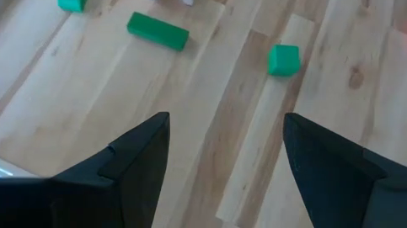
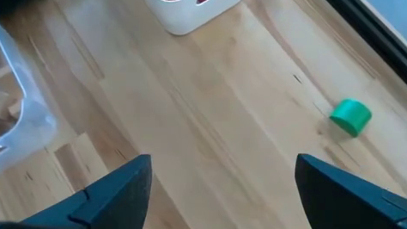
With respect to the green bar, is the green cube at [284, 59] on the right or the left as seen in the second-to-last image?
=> right
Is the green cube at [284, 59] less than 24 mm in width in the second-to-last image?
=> nope
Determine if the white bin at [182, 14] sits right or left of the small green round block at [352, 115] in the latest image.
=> left
